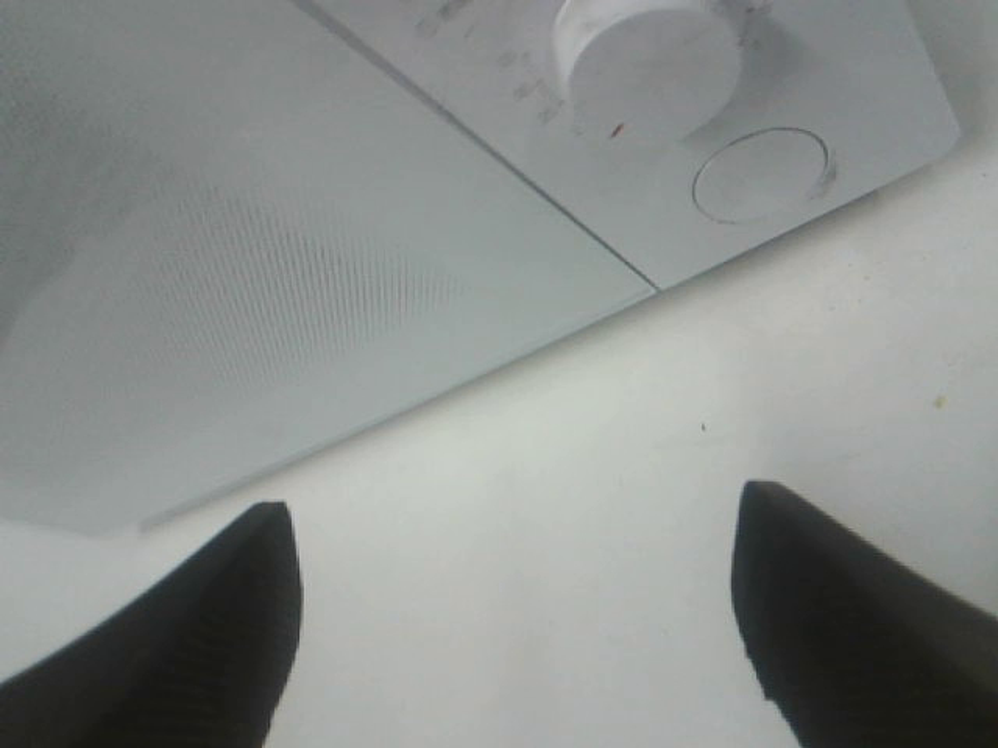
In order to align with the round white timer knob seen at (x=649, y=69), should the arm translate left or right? Right for the round white timer knob seen at (x=649, y=69).
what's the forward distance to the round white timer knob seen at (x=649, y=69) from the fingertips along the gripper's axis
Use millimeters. 63 millimeters.
